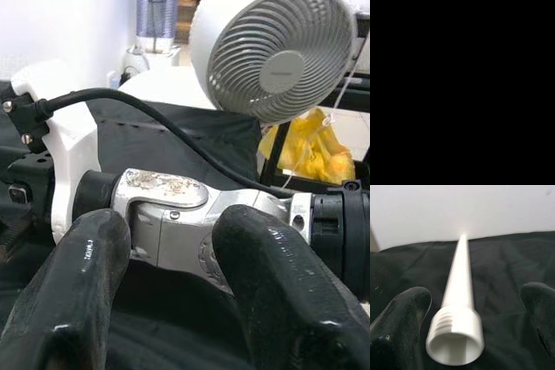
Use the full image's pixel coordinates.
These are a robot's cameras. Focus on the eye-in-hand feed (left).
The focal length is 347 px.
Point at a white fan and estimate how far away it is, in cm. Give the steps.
Position in the image: (274, 51)
Edge pixels: (192, 61), (350, 61)
Apparent size = 350 - 192 = 158 px
True size ≈ 24.0 cm
Depth = focal length × true size / apparent size = 347 × 24.0 / 158 = 52.7 cm
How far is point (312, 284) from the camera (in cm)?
6.2
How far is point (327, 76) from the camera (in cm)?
54.0
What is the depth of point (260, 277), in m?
0.072
